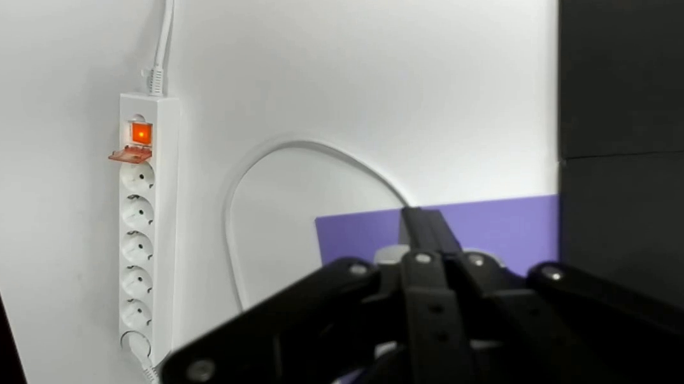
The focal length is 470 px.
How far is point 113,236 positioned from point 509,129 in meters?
0.473

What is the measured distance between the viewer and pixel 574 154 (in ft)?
1.482

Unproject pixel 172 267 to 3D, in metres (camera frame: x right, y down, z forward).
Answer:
(-0.203, 0.092, 0.561)

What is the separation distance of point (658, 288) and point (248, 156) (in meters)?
0.441

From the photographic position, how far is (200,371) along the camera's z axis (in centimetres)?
8.5

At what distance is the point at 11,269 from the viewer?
0.613 m

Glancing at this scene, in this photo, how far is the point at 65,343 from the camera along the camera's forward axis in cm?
62.6

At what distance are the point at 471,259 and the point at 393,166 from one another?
0.365m

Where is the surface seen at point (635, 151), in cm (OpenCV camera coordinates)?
(27.7, -3.8, 44.2)

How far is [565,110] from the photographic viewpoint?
1.456ft

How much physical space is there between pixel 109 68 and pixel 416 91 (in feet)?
1.112

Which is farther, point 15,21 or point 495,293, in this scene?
point 15,21

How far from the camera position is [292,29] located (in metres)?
0.474

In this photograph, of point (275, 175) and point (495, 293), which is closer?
point (495, 293)

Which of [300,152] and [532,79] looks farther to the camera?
[300,152]

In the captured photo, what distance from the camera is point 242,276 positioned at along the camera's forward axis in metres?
0.552

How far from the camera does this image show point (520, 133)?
0.459 metres

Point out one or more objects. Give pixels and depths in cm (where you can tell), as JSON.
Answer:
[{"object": "lit orange switch", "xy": [141, 133], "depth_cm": 49.0}, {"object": "kettle", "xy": [391, 255]}]
